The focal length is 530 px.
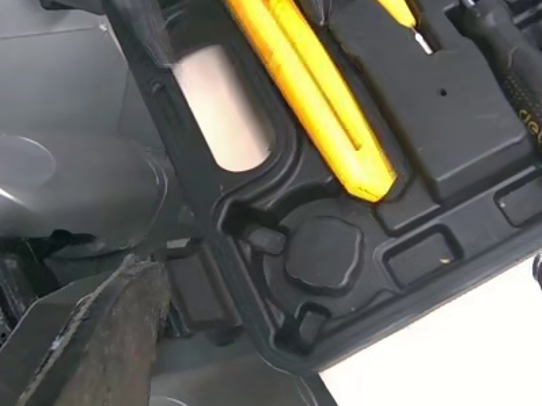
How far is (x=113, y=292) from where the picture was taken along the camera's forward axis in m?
0.080

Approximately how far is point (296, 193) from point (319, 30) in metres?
0.073

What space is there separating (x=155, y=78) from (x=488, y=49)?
134mm

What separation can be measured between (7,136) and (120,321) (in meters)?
0.383

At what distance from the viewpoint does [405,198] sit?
198 millimetres

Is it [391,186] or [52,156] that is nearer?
[391,186]

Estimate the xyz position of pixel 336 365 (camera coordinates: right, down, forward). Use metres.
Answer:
(0.024, 0.060, 0.193)

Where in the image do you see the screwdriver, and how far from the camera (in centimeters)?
(537,106), 18.8 centimeters

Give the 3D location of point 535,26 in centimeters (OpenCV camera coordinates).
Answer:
(10.8, -7.2, 21.0)

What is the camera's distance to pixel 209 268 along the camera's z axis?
7.31 inches

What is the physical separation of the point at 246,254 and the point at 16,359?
0.429ft

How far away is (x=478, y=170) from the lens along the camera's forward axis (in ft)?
0.622

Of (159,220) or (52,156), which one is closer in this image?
(52,156)

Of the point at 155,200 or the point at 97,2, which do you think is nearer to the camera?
the point at 97,2

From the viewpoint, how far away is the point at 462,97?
0.655 ft

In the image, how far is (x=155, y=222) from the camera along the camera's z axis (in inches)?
19.98

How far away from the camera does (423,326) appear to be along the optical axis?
191mm

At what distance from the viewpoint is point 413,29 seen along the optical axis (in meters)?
0.217
